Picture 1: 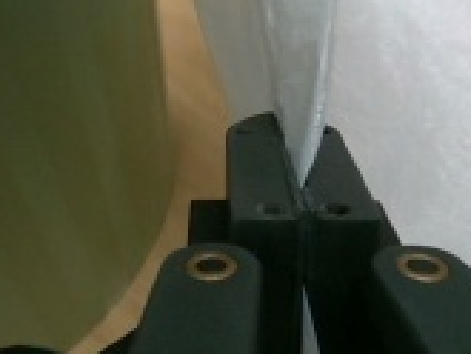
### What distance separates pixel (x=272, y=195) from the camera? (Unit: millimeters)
About 86 millimeters

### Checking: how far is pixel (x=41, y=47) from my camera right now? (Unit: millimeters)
About 108 millimeters

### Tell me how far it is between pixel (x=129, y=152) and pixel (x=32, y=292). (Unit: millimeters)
About 39 millimeters

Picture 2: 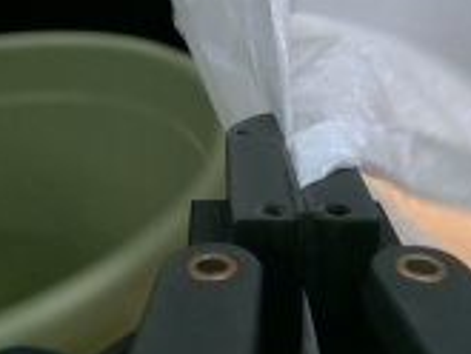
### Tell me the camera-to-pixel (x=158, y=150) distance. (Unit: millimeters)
About 283 millimeters

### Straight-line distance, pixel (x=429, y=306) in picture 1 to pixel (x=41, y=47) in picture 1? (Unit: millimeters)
About 79 millimeters

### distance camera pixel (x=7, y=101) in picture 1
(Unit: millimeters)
About 108 millimeters

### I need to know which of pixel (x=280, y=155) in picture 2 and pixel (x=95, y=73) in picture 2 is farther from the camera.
Pixel (x=95, y=73) in picture 2

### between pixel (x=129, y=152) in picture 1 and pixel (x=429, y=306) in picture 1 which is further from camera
Pixel (x=129, y=152) in picture 1

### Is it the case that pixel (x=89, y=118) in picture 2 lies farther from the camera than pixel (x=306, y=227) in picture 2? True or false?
True

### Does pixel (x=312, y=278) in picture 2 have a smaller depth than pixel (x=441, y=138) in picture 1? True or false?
True

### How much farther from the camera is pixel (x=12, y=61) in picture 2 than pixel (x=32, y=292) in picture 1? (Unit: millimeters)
160 millimeters

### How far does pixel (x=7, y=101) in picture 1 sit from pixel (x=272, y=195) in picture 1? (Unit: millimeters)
About 53 millimeters

